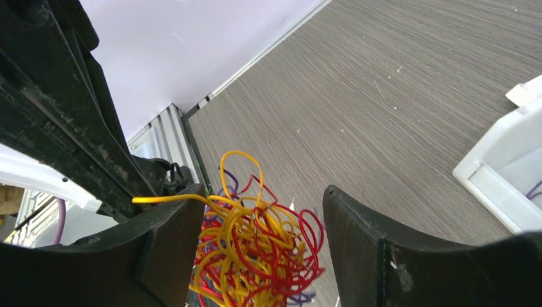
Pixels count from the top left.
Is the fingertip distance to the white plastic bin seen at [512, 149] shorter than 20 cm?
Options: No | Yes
No
